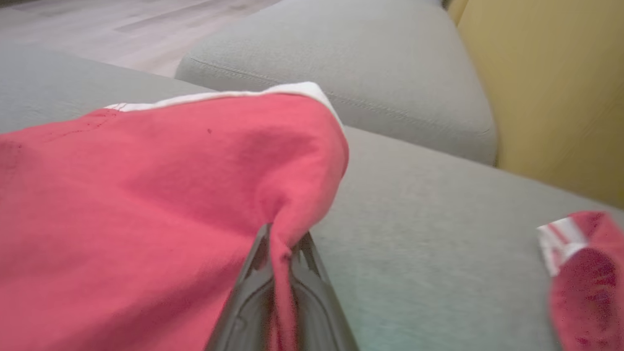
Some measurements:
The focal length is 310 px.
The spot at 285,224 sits 3.5 inches from the camera.
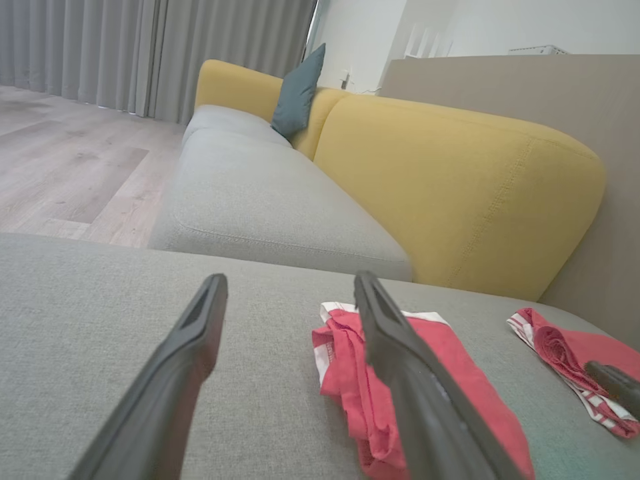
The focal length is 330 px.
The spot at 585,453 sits 11.7 inches from the camera.
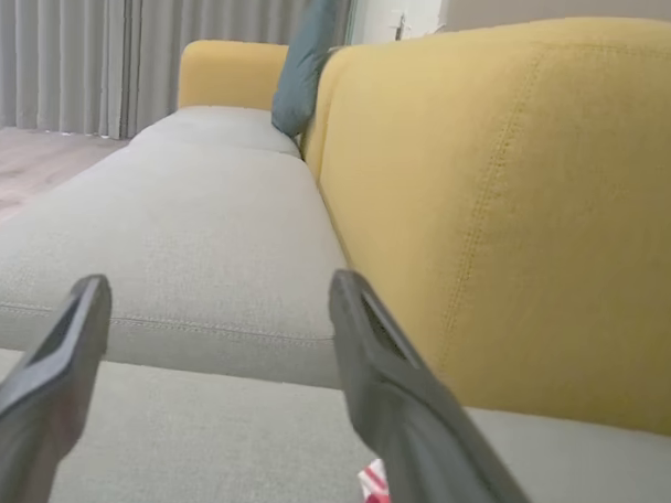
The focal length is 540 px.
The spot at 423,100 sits 26.5 inches from the camera.
